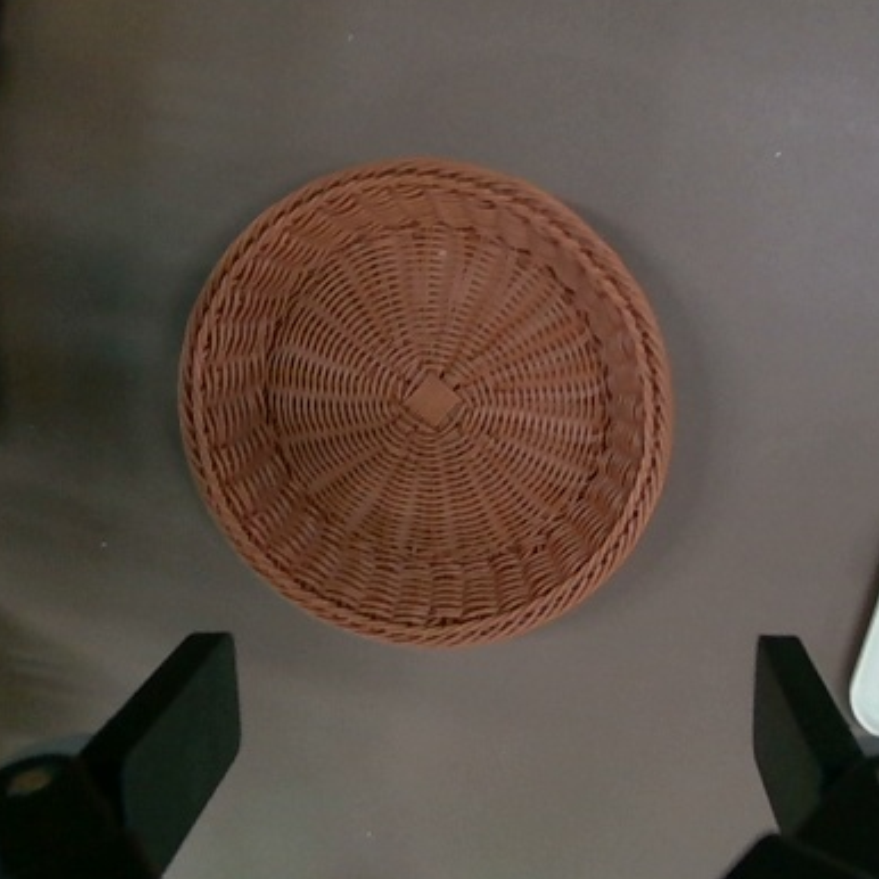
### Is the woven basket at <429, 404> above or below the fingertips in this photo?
Above

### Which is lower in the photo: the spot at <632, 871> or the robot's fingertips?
The spot at <632, 871>

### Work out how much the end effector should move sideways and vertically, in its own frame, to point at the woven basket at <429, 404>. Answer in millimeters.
Left: 73 millimeters, down: 37 millimeters

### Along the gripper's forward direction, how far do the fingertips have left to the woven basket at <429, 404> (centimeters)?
Around 39.2 centimeters

